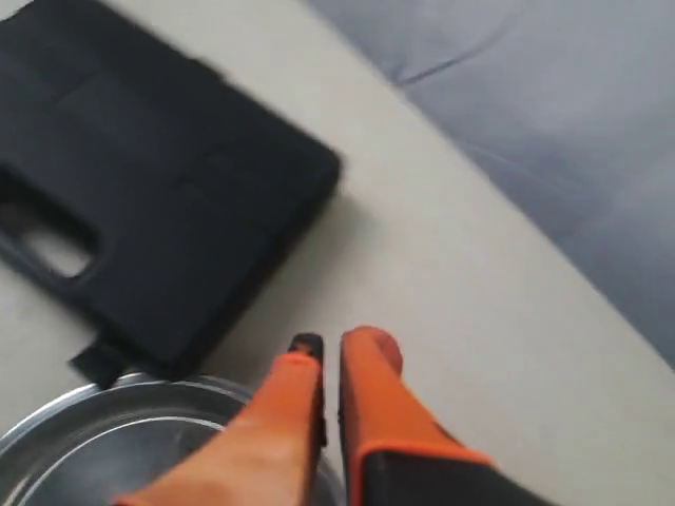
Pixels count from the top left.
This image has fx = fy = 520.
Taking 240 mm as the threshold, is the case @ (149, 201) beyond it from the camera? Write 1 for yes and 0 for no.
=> 1
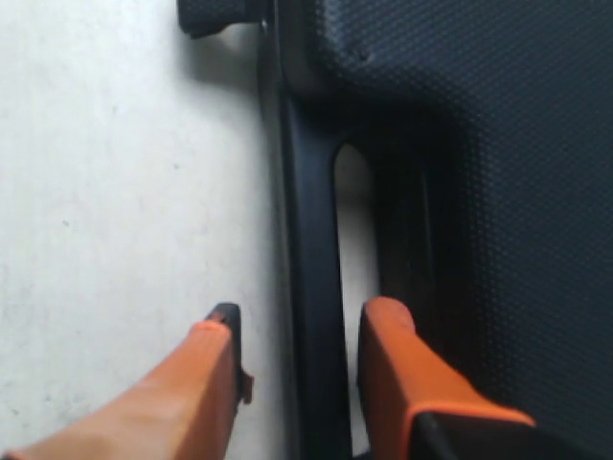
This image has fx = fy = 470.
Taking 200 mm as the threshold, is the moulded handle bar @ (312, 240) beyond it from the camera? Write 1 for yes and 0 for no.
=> 0
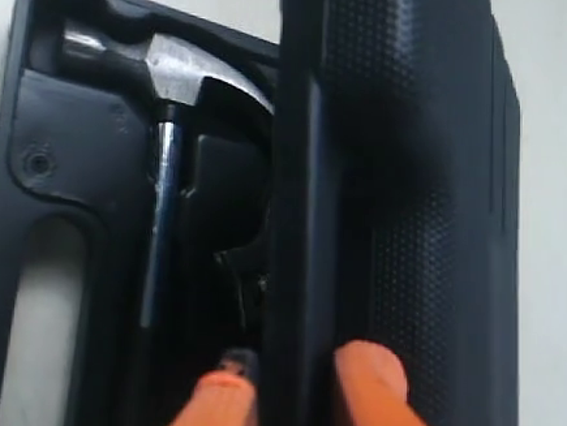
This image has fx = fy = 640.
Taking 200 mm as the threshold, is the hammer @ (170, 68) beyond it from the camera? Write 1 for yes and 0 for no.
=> 1
